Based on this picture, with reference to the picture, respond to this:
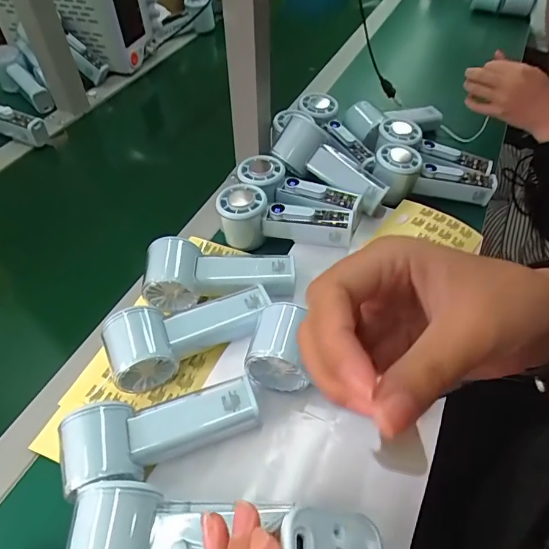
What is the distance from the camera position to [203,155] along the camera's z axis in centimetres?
95.4

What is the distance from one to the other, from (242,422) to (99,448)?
0.106 m

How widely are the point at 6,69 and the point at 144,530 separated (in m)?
0.757

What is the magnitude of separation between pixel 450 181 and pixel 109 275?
0.873 metres

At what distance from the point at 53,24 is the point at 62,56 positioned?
1.70 inches

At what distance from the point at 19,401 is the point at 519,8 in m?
1.752

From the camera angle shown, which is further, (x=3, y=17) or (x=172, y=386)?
(x=3, y=17)

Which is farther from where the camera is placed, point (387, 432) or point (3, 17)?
point (3, 17)

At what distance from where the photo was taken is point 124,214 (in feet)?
3.338

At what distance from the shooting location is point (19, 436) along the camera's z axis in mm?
369

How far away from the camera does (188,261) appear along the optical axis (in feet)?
1.400

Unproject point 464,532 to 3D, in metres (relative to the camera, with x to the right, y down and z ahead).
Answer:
(0.198, 0.269, 0.443)

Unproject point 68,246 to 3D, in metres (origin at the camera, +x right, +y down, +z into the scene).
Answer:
(-0.498, -0.069, 1.030)

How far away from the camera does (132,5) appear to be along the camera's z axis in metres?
0.734

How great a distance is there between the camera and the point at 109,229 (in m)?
1.037

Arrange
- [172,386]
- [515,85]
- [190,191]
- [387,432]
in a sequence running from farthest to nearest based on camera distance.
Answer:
[190,191], [515,85], [172,386], [387,432]

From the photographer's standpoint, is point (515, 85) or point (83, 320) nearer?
point (515, 85)

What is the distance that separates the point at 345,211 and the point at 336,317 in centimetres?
33.7

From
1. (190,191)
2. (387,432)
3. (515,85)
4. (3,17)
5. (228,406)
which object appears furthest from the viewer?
(190,191)

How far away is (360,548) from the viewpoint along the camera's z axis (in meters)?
0.153

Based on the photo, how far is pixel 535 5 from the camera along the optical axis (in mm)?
1126

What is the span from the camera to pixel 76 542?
26.5cm

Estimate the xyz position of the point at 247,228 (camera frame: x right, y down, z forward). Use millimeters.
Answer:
(-30, -52, 488)
